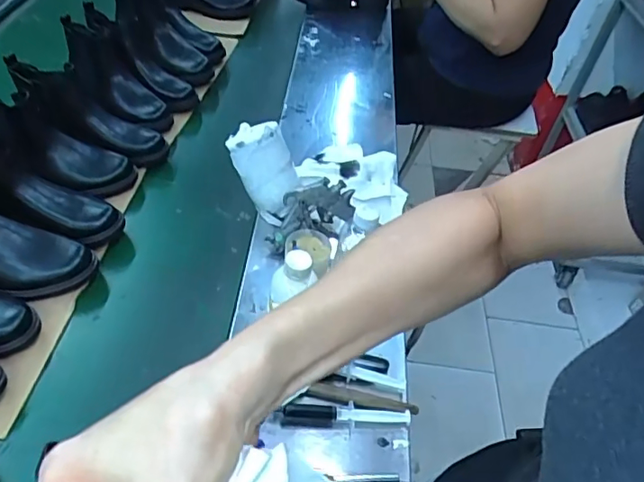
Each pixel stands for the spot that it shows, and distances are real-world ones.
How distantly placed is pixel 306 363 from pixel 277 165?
1.812ft

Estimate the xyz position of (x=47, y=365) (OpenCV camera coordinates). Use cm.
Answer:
(-36.4, 16.6, 66.9)

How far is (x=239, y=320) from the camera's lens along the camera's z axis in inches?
27.88

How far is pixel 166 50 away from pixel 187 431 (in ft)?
3.601

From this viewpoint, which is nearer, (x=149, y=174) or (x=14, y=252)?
(x=14, y=252)

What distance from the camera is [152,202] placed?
2.950 feet

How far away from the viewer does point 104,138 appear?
0.886 meters

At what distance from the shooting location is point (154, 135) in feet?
3.051

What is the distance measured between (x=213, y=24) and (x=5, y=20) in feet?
1.730

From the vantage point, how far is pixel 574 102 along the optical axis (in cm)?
192.7

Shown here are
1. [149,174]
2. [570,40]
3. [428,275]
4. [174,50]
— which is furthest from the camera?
[570,40]

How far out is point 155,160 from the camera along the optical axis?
931 mm

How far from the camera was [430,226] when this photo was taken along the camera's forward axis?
0.316m

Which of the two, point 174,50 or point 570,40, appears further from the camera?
point 570,40

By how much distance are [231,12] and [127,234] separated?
2.735 feet

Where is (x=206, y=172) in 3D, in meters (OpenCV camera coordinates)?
(-0.218, -0.130, 0.975)

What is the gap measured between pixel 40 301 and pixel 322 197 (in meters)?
0.433

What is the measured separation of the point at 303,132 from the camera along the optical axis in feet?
3.383

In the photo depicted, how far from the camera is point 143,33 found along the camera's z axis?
1076mm

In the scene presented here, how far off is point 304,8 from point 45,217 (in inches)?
37.19

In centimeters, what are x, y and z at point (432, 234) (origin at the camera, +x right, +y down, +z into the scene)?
(6.4, -0.4, 31.2)

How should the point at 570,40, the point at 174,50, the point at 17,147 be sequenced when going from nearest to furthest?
the point at 17,147 → the point at 174,50 → the point at 570,40

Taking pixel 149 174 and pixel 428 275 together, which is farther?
pixel 149 174
